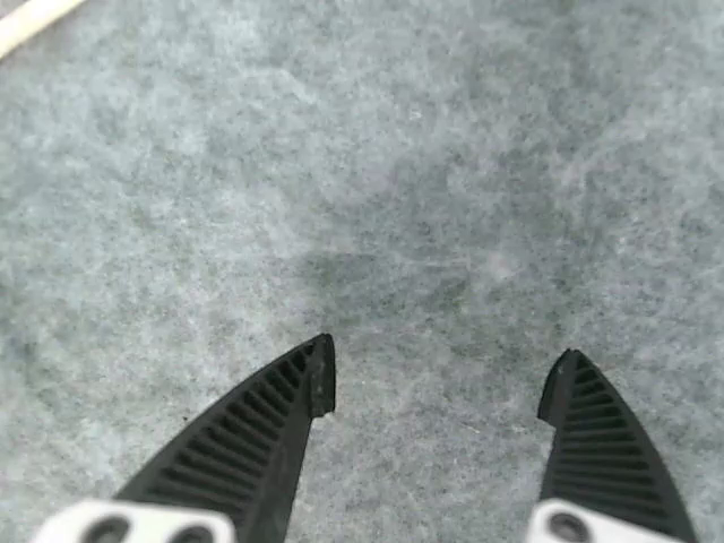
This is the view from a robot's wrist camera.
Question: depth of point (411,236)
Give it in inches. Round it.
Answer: Its depth is about 5 in.

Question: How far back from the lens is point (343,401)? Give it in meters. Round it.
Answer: Roughly 0.13 m.

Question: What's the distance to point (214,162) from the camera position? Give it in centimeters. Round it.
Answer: Point (214,162) sits about 12 cm away.

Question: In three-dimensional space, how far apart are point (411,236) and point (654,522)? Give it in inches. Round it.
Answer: Close to 3 in.

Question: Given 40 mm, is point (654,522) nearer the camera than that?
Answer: No

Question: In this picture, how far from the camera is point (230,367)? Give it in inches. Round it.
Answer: Maybe 5 in.

